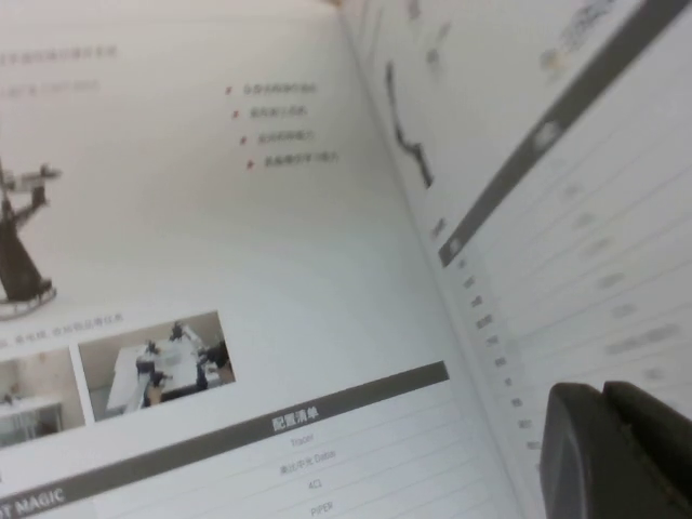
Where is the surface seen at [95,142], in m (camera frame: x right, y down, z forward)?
(-0.094, -0.048, 0.252)

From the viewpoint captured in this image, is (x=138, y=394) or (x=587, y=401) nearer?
(x=587, y=401)

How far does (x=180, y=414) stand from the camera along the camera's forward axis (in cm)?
22.9

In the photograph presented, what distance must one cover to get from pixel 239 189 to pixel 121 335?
0.074 m

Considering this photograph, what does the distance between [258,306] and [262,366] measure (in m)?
0.023

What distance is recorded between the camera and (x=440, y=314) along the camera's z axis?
0.286 meters

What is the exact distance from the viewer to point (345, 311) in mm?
267

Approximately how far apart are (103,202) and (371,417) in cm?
13.1

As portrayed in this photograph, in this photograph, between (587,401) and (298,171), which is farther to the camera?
(298,171)

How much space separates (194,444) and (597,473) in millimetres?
172

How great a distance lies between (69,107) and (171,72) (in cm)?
4.3

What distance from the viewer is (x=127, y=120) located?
0.259 meters

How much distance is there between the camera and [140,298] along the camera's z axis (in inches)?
9.33

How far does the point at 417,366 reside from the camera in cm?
27.1

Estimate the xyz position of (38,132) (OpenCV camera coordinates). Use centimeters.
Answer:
(-11.4, -5.1, 24.7)

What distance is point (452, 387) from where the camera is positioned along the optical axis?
27.4cm

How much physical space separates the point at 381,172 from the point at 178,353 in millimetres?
122

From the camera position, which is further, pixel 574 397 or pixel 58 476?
pixel 58 476

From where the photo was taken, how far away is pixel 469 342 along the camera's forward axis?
26.6 centimetres

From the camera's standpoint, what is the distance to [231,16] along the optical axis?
0.950ft

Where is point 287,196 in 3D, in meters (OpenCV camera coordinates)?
(-0.023, -0.030, 0.271)
